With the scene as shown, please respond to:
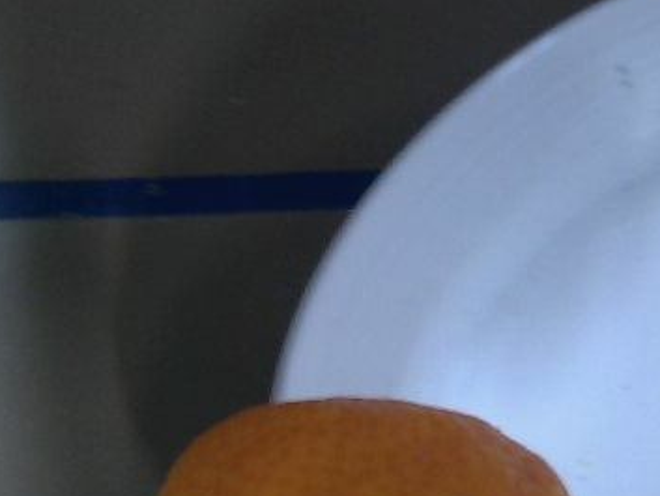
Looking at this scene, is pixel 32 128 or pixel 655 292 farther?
pixel 655 292

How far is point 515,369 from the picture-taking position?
8.97 inches

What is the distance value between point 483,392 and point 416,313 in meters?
0.042

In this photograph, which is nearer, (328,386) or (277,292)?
(328,386)

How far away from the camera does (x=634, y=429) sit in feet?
0.789

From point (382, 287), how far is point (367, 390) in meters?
0.027

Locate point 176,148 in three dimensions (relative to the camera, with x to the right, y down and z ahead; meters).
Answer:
(-0.036, -0.023, 0.206)

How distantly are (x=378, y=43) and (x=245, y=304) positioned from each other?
0.236ft

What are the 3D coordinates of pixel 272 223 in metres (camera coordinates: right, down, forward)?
(-0.014, -0.006, 0.215)

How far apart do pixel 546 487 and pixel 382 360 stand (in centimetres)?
5.8

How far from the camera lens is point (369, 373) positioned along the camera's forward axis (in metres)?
0.201

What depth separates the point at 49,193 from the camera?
0.208 m

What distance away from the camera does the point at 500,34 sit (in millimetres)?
204

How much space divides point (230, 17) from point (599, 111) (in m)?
0.082

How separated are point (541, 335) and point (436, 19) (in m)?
0.084

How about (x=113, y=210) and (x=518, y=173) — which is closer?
(x=518, y=173)

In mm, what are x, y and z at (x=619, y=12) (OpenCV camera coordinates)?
(55, -45, 172)

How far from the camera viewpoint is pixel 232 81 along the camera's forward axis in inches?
7.95

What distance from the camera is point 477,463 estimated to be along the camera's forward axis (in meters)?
0.146

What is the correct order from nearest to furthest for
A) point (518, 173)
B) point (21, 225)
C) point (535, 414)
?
point (518, 173) < point (21, 225) < point (535, 414)

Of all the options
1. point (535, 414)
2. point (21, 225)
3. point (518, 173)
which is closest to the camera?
point (518, 173)

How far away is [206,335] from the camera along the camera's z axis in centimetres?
22.5

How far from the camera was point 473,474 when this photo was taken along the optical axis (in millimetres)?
144
